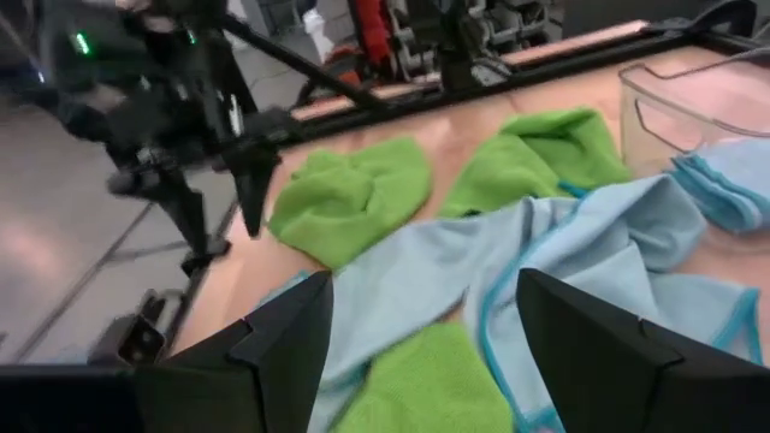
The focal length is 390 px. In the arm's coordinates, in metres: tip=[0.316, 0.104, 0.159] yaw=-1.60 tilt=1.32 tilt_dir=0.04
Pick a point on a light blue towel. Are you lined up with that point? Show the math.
Light blue towel: pixel (608, 239)
Going straight down, the gripper lands: below the image
Error right in the image ≈ 0.119 m
Error up in the image ≈ 0.146 m
Image right, in the arm's axes = (cos(yaw), sin(yaw)) = (cos(-1.60), sin(-1.60)) = (-0.029, -1.000)
Image up, in the arm's axes = (-sin(yaw), cos(yaw)) = (1.000, -0.029)
Move = error right × image right + error up × image up = 0.119 × (-0.029, -1.000) + 0.146 × (1.000, -0.029) = (0.143, -0.123) m
New position = tip + move = (0.316, 0.104) + (0.143, -0.123) = (0.459, -0.019) m
Length of the move = √(0.143² + (-0.123)²) = 0.189 m
Lined up (within 0.02 m)? 0.189 ≥ 0.02, so no
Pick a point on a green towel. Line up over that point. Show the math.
Green towel: pixel (354, 193)
Going straight down, the gripper lands: below the image
Error right in the image ≈ -0.082 m
Error up in the image ≈ 0.276 m
Image right, in the arm's axes = (cos(yaw), sin(yaw)) = (cos(-1.60), sin(-1.60)) = (-0.029, -1.000)
Image up, in the arm's axes = (-sin(yaw), cos(yaw)) = (1.000, -0.029)
Move = error right × image right + error up × image up = -0.082 × (-0.029, -1.000) + 0.276 × (1.000, -0.029) = (0.278, 0.074) m
New position = tip + move = (0.316, 0.104) + (0.278, 0.074) = (0.594, 0.178) m
Length of the move = √(0.278² + 0.074²) = 0.288 m
Lined up before the move (within 0.02 m)? 0.288 ≥ 0.02, so no
